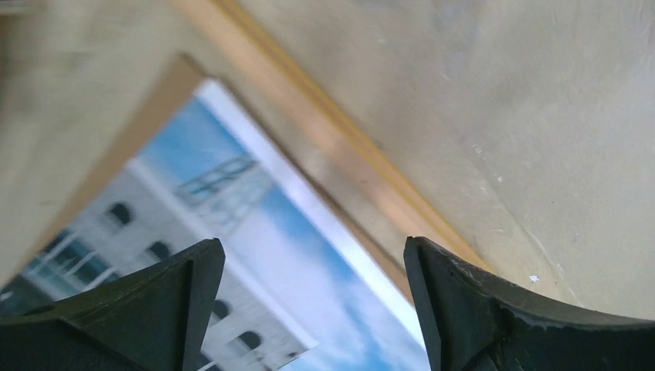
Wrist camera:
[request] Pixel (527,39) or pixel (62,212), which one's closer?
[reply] pixel (527,39)
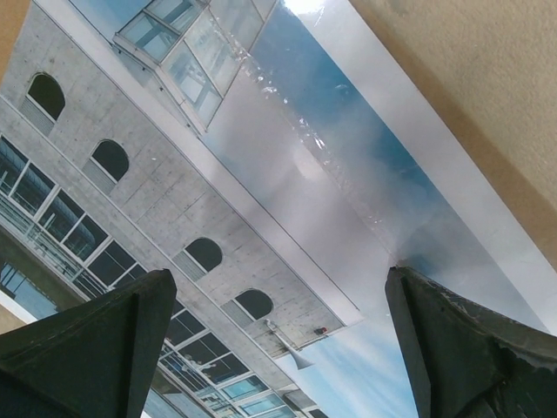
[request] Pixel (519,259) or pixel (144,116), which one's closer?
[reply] pixel (519,259)
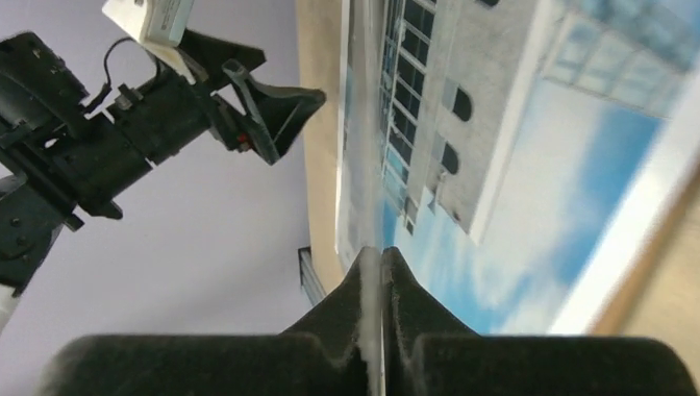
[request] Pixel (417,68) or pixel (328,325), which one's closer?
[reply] pixel (328,325)
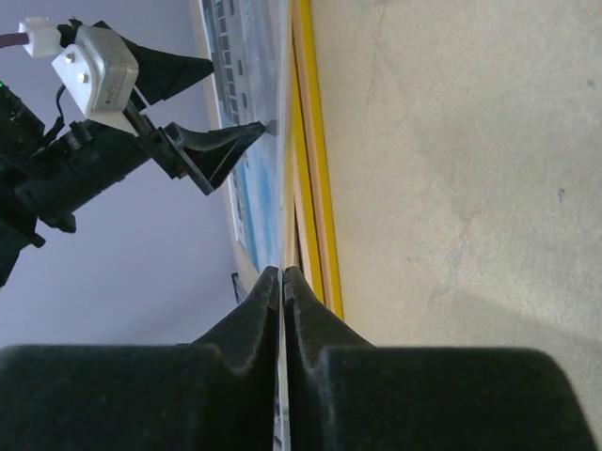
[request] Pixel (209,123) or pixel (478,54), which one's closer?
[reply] pixel (478,54)
